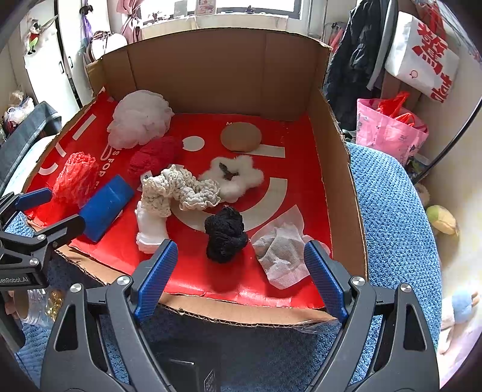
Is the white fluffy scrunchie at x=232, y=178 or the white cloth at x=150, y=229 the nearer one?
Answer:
Between the white fluffy scrunchie at x=232, y=178 and the white cloth at x=150, y=229, the lens is nearest to the white cloth.
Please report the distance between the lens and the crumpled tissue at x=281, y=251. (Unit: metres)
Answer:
The crumpled tissue at x=281, y=251 has a depth from the camera of 0.140 m.
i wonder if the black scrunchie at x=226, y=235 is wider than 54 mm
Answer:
No
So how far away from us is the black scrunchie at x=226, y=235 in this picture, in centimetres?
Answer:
The black scrunchie at x=226, y=235 lies at roughly 13.2 cm from the camera.
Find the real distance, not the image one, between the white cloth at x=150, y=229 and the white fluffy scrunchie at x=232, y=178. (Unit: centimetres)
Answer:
Between the white cloth at x=150, y=229 and the white fluffy scrunchie at x=232, y=178, the distance is 9.0 cm.
